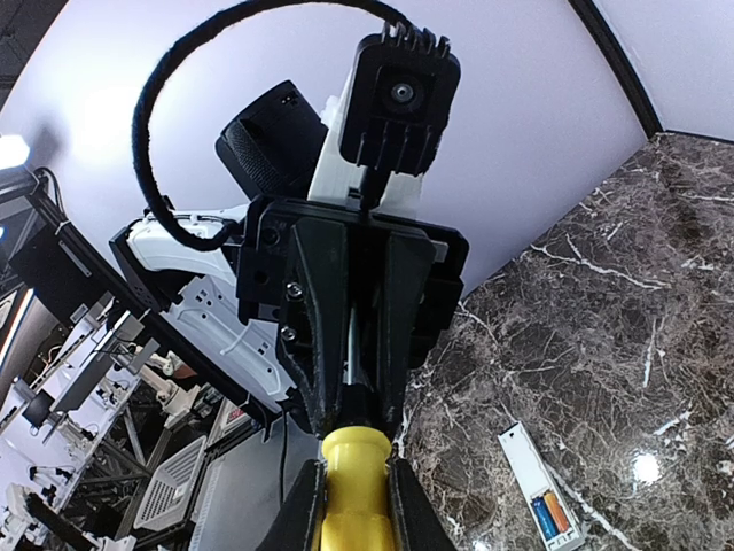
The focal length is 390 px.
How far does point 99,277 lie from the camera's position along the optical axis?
67.0 centimetres

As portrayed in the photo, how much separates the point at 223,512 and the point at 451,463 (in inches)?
20.03

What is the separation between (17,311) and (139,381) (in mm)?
2399

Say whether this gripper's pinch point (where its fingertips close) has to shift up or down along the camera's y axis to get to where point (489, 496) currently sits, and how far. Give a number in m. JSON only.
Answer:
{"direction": "down", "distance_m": 0.174}

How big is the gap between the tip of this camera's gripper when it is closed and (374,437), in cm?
1.2

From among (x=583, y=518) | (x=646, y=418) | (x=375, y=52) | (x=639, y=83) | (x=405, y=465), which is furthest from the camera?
(x=639, y=83)

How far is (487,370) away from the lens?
493 millimetres

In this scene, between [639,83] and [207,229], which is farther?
[639,83]

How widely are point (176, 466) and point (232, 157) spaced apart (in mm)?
1144

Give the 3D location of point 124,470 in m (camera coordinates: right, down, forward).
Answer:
(-2.065, 1.720, 2.797)

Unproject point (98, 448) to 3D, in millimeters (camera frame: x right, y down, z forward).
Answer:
(-2214, 1469, 2654)

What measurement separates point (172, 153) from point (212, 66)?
16.3 centimetres

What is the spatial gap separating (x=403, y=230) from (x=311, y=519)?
12.0cm

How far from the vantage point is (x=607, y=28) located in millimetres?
510

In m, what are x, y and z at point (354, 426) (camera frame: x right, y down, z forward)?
(0.000, 0.040, 0.099)

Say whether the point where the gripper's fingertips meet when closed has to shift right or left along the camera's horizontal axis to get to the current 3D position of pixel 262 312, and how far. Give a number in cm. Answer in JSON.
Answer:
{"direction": "left", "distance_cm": 4.6}

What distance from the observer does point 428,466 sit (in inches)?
17.23

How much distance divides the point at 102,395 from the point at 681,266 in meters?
4.296

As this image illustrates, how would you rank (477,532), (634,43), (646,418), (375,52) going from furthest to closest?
(634,43), (477,532), (646,418), (375,52)

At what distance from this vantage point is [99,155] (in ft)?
1.947

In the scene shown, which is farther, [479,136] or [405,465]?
[479,136]

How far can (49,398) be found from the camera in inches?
98.55

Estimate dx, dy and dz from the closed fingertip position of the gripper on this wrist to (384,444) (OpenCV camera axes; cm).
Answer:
(0.7, -0.8, 0.2)

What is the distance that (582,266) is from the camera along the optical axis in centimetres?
49.5

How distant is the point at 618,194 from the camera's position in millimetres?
532

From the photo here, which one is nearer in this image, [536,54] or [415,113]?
[415,113]

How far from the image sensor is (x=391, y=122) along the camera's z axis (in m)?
0.136
